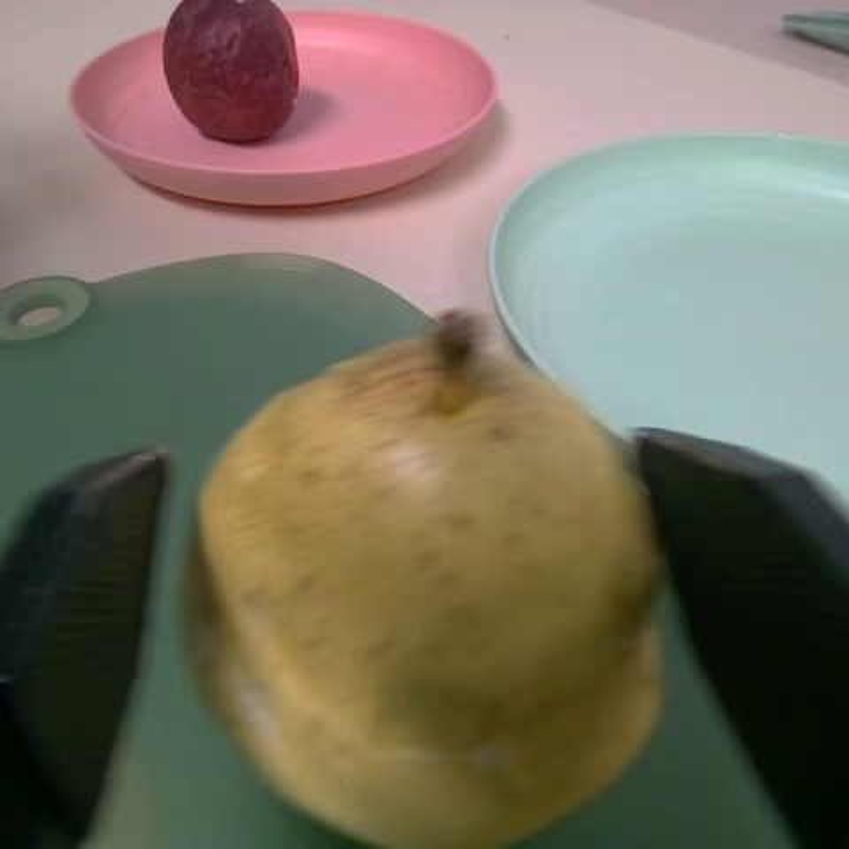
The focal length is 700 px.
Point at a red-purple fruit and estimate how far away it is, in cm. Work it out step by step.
Position in the image: (230, 69)
Endpoints: (165, 70), (298, 70)
Size in pixels = 298 − 165 = 133 px
Physical size ≈ 5.7 cm
Distance from the camera = focal length × physical size / size in pixels = 700 × 5.7 / 133 = 30.0 cm
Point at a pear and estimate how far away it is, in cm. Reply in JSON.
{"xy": [423, 570], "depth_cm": 7.4}
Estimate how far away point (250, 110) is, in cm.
29.9
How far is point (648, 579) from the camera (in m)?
0.081
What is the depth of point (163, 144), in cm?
31.3
